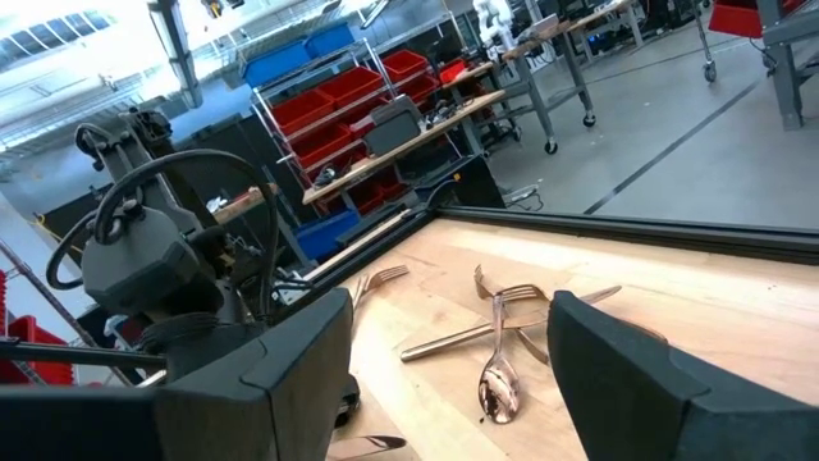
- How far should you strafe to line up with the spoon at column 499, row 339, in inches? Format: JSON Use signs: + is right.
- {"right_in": 2.8}
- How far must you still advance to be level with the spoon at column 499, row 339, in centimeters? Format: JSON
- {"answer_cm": 22.9}
